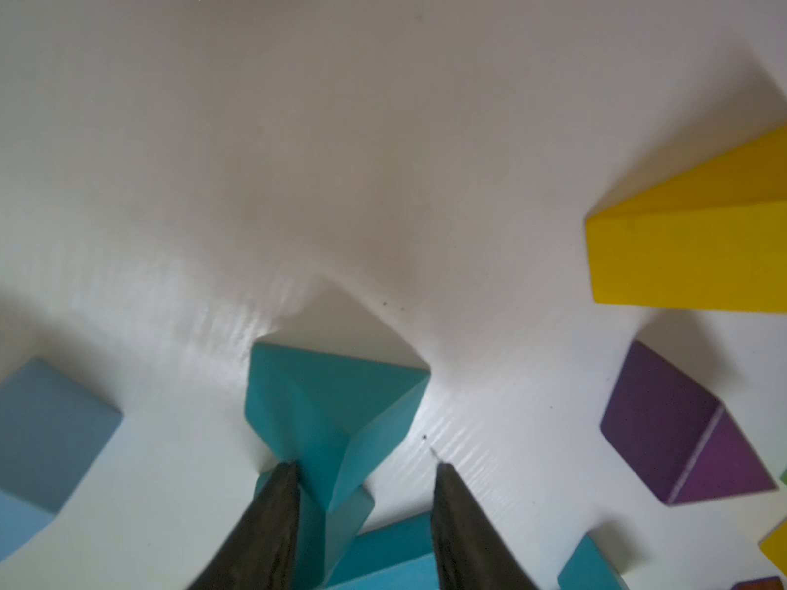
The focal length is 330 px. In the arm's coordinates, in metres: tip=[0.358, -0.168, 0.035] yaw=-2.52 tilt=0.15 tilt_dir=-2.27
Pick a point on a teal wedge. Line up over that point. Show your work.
Teal wedge: pixel (328, 398)
Where the gripper would land: (366, 480)
Offset right in the image ≈ -0.009 m
Offset up in the image ≈ 0.025 m
Image right, in the arm's axes = (cos(yaw), sin(yaw)) = (cos(-2.52), sin(-2.52)) = (-0.813, -0.582)
Image up, in the arm's axes = (-sin(yaw), cos(yaw)) = (0.582, -0.813)
Move = offset right × image right + offset up × image up = -0.009 × (-0.813, -0.582) + 0.025 × (0.582, -0.813) = (0.022, -0.015) m
Target = tip + move = (0.358, -0.168) + (0.022, -0.015) = (0.380, -0.183) m
Length of the move = √(0.022² + (-0.015)²) = 0.027 m
Already lined up (within 0.02 m)? 0.027 ≥ 0.02, so no
